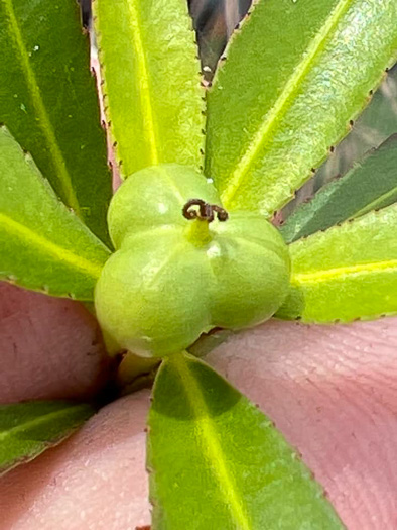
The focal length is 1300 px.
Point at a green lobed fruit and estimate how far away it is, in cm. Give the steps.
Pixel: (185, 265)
Opposite edges: (103, 269), (288, 258)
Size in pixels = √((288 − 103)² + (269 − 258)²) = 185 px
Physical size ≈ 1.1 cm
Distance from the camera = focal length × physical size / size in pixels = 1300 × 1.1 / 185 = 7.7 cm
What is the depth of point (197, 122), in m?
0.090
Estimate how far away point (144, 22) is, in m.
0.091
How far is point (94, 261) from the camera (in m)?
0.083
